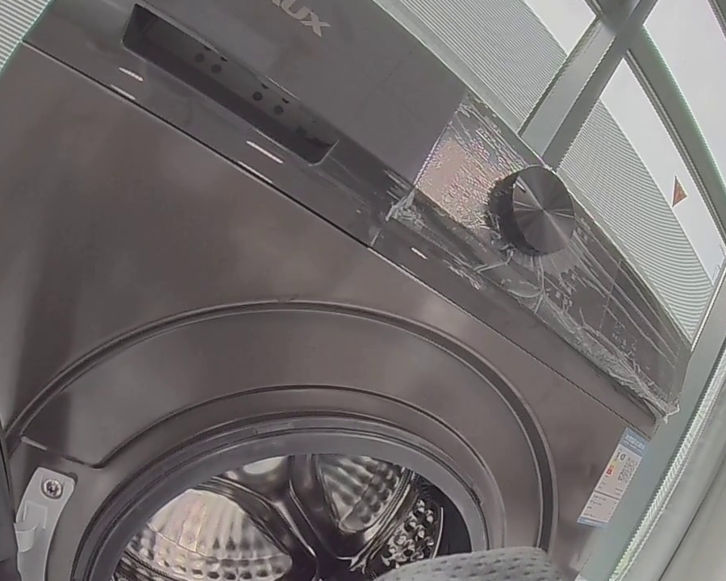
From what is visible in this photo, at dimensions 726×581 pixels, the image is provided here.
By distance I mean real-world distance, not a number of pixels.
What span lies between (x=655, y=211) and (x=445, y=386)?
1.607 m

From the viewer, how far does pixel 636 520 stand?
4.906 ft

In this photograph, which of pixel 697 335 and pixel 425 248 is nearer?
pixel 425 248

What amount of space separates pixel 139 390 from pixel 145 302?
0.152 feet

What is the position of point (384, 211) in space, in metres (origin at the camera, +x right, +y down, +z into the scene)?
(0.011, -0.043, 0.234)

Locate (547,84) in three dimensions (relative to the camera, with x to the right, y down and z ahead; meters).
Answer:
(0.536, -0.685, 1.213)

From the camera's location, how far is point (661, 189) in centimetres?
139.4

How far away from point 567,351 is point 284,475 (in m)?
0.407

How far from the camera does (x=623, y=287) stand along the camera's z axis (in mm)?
310

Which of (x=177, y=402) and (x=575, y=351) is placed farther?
(x=575, y=351)

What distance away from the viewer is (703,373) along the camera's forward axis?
158.0 centimetres

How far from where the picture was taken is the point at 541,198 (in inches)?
10.05

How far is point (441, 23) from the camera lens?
1.072 meters

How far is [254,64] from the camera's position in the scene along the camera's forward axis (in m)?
0.199

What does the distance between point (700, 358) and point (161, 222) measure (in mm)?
2251

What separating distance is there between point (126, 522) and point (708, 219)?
7.463ft

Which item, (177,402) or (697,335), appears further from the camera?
(697,335)

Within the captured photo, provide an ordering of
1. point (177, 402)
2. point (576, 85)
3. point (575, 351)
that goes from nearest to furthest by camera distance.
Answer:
point (177, 402), point (575, 351), point (576, 85)

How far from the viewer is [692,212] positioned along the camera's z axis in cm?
150.5

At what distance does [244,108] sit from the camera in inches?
8.21

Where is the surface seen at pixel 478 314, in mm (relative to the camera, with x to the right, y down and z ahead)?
(73, 14, 263)

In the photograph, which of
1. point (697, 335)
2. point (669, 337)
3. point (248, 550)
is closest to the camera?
point (669, 337)

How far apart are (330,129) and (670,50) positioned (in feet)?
5.905
